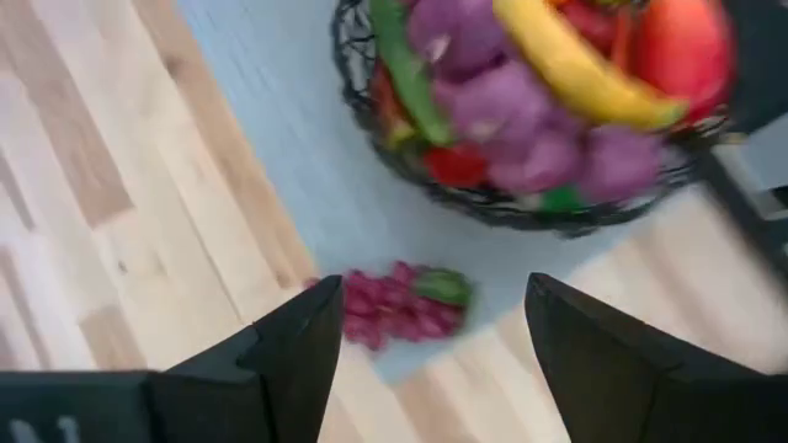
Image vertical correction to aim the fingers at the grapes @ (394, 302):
down
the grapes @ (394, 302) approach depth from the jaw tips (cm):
20
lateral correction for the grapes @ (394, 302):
left
